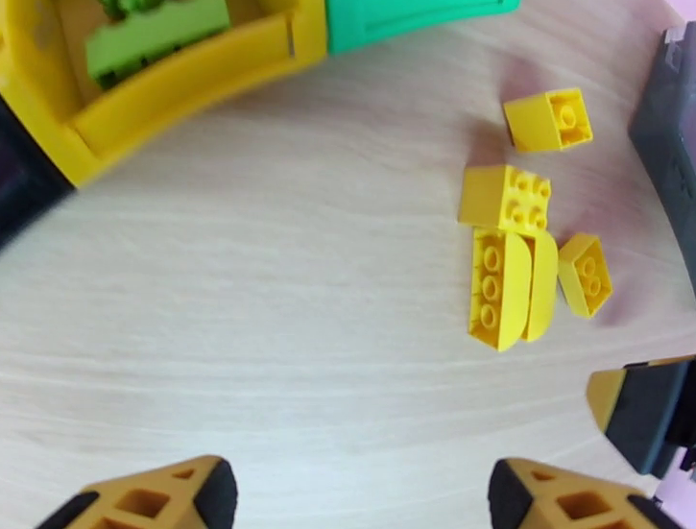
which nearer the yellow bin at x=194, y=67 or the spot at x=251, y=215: The yellow bin at x=194, y=67.
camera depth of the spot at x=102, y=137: 125mm.
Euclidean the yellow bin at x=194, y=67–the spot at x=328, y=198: 93mm.
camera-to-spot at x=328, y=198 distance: 196mm.
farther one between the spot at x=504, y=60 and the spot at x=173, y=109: The spot at x=504, y=60.
